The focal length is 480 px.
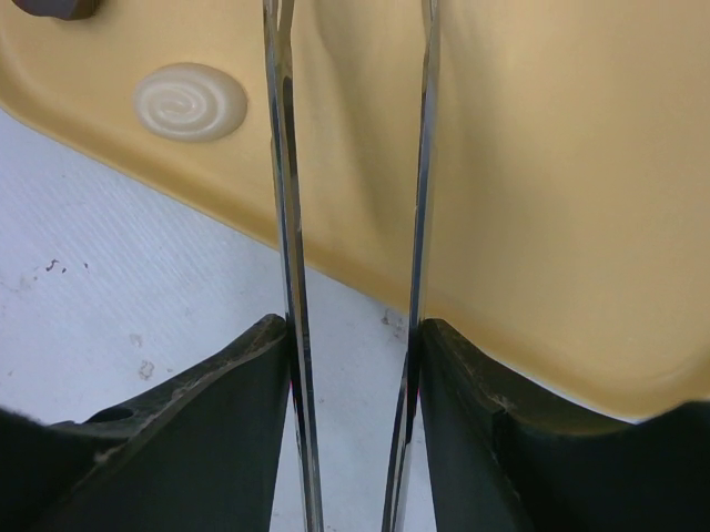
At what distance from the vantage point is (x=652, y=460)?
0.04 metres

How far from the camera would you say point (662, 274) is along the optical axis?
0.581 ft

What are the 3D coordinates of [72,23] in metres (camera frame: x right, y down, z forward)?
(-0.097, -0.083, 0.165)

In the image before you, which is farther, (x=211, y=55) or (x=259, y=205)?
(x=259, y=205)

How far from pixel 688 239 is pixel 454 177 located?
8.8 centimetres

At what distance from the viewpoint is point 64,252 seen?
207mm

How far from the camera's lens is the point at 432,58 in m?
0.16

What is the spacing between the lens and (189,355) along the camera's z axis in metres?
0.22

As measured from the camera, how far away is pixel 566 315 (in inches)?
7.43

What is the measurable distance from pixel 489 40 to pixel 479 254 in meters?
0.07

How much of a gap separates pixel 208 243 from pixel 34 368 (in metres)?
0.12

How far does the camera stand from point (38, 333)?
8.95 inches

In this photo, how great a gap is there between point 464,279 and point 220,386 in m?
0.12

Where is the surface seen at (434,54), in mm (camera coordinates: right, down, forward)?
(26, -69, 157)

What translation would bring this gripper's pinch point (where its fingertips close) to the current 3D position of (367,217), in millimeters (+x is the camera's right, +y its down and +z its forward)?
(6, -36, 33)

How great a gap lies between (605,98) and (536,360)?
103 millimetres

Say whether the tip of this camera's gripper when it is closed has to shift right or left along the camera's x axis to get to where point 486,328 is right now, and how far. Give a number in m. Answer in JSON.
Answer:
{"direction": "right", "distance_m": 0.054}

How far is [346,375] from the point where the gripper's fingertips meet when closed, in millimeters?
74

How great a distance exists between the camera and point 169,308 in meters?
0.21

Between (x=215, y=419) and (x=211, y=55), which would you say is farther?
(x=211, y=55)

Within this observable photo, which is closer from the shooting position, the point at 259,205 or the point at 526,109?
the point at 526,109

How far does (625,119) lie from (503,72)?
4.4cm

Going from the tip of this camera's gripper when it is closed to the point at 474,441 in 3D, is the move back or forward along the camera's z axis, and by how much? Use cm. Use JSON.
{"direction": "back", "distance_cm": 7.3}

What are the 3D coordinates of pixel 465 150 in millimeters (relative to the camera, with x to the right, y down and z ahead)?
(39, -41, 168)

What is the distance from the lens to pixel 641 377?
0.640ft
